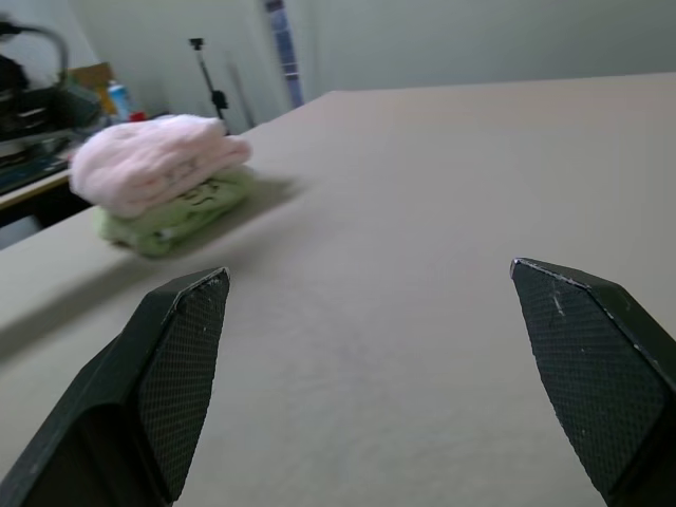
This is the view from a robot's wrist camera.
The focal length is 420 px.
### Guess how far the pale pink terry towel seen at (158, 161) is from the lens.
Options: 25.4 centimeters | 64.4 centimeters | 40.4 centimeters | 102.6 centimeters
40.4 centimeters

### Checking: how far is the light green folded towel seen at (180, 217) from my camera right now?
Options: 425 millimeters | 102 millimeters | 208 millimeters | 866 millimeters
425 millimeters

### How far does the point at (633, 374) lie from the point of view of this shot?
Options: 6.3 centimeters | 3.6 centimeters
6.3 centimeters

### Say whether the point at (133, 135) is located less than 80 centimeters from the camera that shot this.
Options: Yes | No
Yes

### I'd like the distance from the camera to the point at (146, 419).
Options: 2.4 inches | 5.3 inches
2.4 inches

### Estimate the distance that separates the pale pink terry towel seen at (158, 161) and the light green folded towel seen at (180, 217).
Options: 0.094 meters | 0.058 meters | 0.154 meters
0.058 meters

